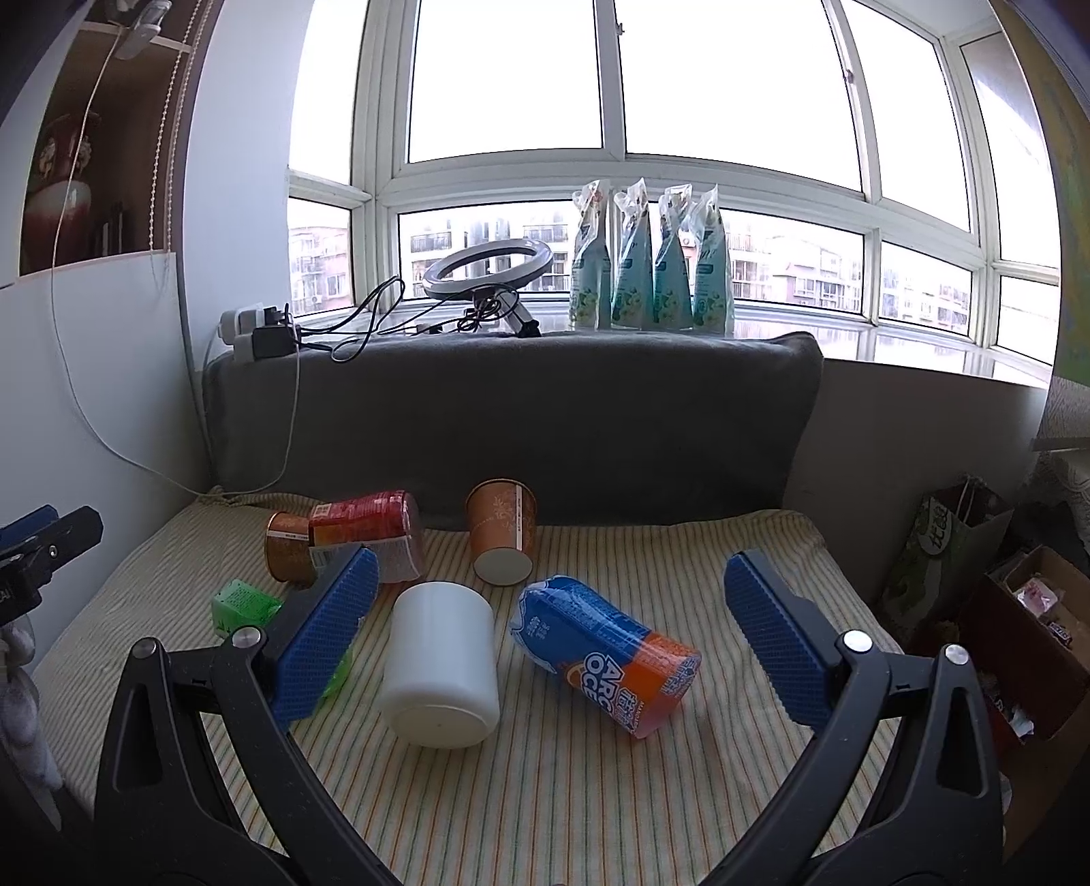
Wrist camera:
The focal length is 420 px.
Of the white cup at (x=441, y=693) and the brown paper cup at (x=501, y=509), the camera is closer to the white cup.
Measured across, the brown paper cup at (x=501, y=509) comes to 57 millimeters.
